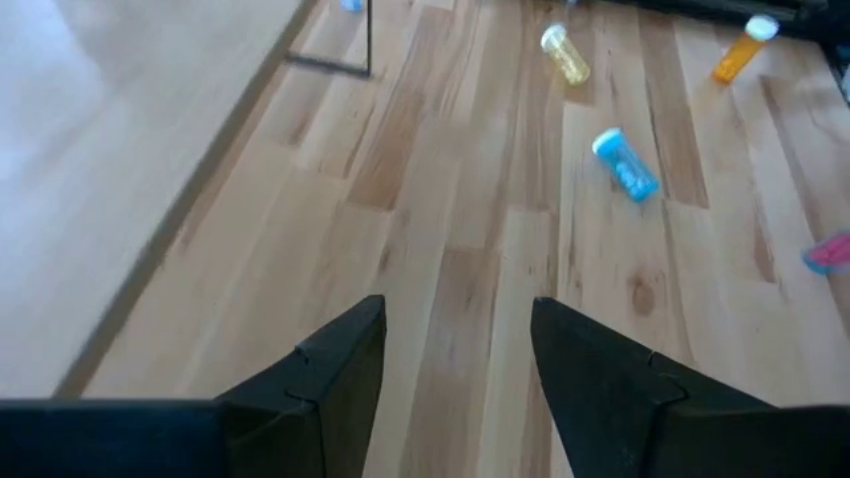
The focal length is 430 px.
Prompt: What move in the plane at right angles to the fingers makes the tool tip face the blue bottle at x=612, y=148 head-on? A rough figure will do.
Response: Needs 0.15 metres right and 0.01 metres up to point at the blue bottle at x=612, y=148.

Prompt: Which way is the yellow bottle at x=555, y=44 from the hand, and how far along each of the hand's axes? A rough figure will do.
Response: 0.12 metres right, 0.10 metres up and 0.39 metres forward, relative to the hand.

